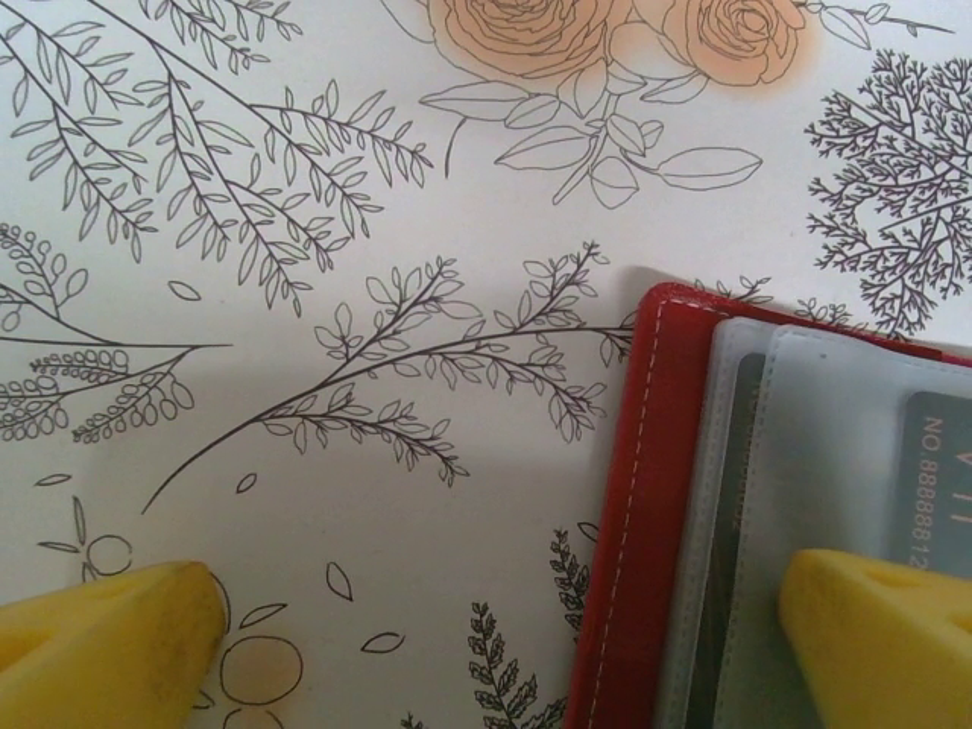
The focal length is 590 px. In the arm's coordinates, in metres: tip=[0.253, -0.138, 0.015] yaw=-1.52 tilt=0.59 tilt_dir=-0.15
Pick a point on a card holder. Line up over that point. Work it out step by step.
Card holder: pixel (822, 482)
Where the gripper would land: (498, 574)
Offset right in the picture ≈ 0.052 m
Offset up in the picture ≈ 0.014 m
Picture right, in the arm's axes = (cos(yaw), sin(yaw)) = (cos(-1.52), sin(-1.52)) = (0.051, -0.999)
Picture up, in the arm's axes = (-sin(yaw), cos(yaw)) = (0.999, 0.051)
Move = offset right × picture right + offset up × picture up = 0.052 × (0.051, -0.999) + 0.014 × (0.999, 0.051) = (0.017, -0.051) m
Target = tip + move = (0.253, -0.138) + (0.017, -0.051) = (0.270, -0.189) m
Distance to move = √(0.017² + (-0.051)²) = 0.054 m
Lined up before the move (within 0.02 m)? 0.054 ≥ 0.02, so no
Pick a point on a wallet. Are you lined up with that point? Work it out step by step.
Wallet: pixel (653, 591)
Where the gripper would land: (498, 574)
Offset right in the picture ≈ 0.025 m
Offset up in the picture ≈ -0.002 m
Picture right, in the arm's axes = (cos(yaw), sin(yaw)) = (cos(-1.52), sin(-1.52)) = (0.051, -0.999)
Picture up, in the arm's axes = (-sin(yaw), cos(yaw)) = (0.999, 0.051)
Move = offset right × picture right + offset up × picture up = 0.025 × (0.051, -0.999) + (-0.002) × (0.999, 0.051) = (-0.001, -0.025) m
Target = tip + move = (0.253, -0.138) + (-0.001, -0.025) = (0.252, -0.163) m
Distance to move = √((-0.001)² + (-0.025)²) = 0.025 m
Lined up (within 0.02 m)? 0.025 ≥ 0.02, so no
